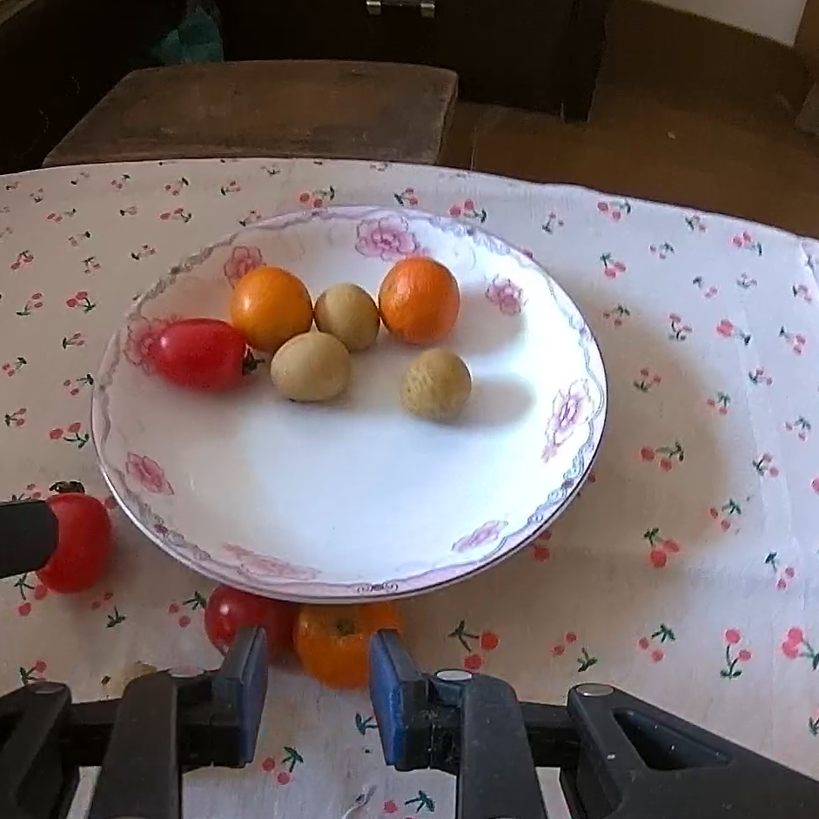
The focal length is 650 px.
<question>The glossy orange at (273, 305) less wide than 20 mm? (yes/no)</question>
<answer>no</answer>
<question>How far is the glossy orange at (273, 305) from where the picture was taken?</question>
<answer>roughly 244 mm</answer>
